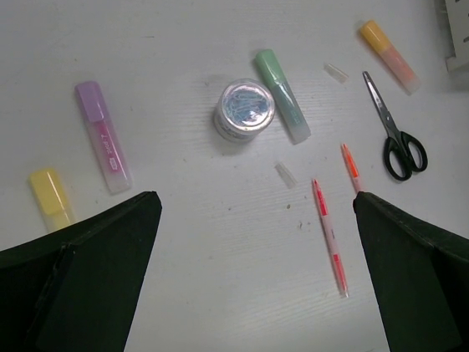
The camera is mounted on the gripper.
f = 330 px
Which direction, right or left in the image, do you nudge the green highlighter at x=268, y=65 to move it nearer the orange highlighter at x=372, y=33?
right

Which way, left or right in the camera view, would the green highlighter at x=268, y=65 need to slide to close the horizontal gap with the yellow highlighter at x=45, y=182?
left

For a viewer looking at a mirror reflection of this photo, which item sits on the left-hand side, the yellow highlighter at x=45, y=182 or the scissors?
the scissors

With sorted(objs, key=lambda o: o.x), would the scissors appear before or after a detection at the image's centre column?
after

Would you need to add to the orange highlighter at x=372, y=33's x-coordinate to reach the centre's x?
no

